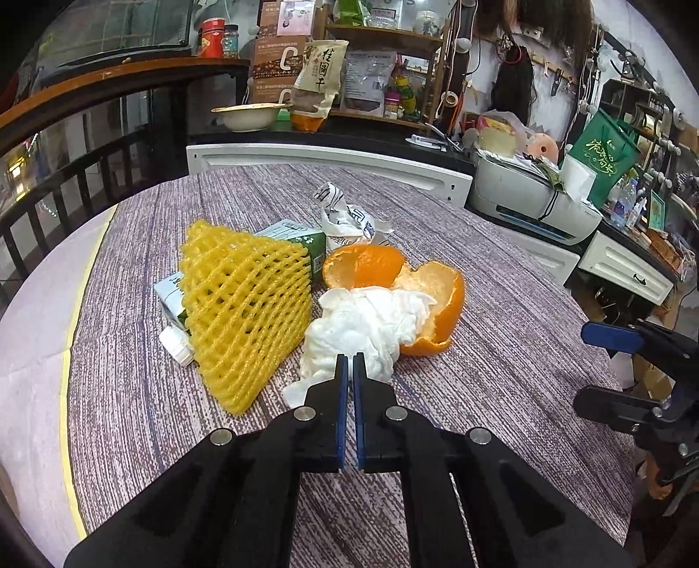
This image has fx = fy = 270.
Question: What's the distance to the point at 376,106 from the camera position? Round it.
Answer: 65 centimetres

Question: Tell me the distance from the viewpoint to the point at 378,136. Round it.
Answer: 58 centimetres

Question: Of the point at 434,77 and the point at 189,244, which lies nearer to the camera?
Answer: The point at 189,244

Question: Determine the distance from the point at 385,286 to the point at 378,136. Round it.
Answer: 58 centimetres

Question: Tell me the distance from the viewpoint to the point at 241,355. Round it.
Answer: 12 centimetres

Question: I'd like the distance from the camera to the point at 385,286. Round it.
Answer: 16 centimetres

